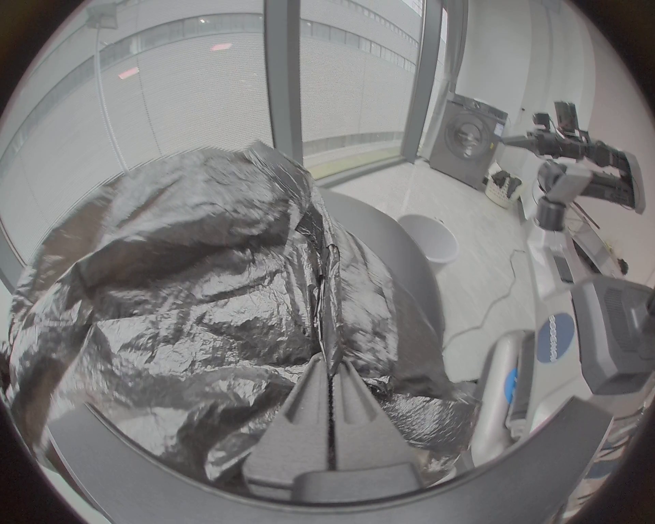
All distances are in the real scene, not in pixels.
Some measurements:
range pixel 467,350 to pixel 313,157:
1.37 m
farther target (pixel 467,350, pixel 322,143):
pixel 322,143
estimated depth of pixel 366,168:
1.40 m
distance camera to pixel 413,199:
1.12 m
